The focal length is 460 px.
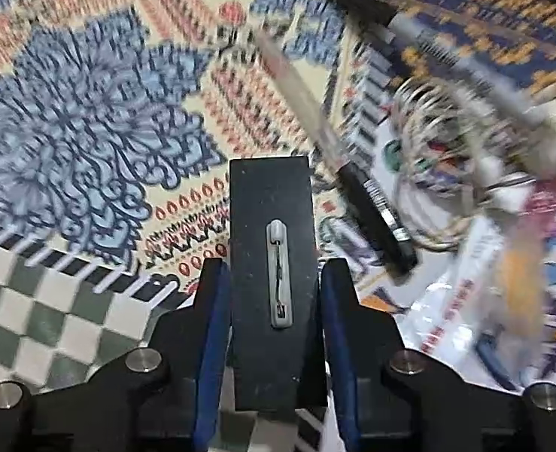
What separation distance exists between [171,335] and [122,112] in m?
0.127

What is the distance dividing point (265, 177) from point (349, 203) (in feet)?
0.176

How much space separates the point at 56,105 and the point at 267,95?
3.78 inches

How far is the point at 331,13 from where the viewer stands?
0.712 ft

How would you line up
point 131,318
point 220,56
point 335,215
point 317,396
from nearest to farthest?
1. point 317,396
2. point 131,318
3. point 335,215
4. point 220,56

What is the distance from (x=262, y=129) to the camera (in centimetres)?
18.8

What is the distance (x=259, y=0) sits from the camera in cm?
21.7

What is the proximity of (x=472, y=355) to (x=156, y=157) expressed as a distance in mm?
145

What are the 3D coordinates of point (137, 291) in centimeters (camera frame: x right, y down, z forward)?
(-5.0, 2.4, 15.9)

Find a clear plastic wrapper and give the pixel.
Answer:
(502, 275)

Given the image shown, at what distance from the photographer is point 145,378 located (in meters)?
0.078

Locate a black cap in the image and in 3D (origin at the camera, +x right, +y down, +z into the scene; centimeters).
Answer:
(378, 220), at (3.8, -0.2, 17.2)

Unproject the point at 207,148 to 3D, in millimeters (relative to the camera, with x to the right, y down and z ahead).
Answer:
(-28, -31, 183)

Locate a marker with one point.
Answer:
(427, 42)

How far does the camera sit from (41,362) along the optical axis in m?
0.145

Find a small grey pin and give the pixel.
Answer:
(274, 267)

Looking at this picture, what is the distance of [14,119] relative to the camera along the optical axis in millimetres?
182

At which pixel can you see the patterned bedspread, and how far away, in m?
(67, 123), 0.183 m

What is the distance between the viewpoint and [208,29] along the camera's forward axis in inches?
8.16

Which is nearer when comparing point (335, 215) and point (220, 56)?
point (335, 215)

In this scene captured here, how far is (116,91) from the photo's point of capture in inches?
7.51

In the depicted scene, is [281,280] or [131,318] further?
[131,318]
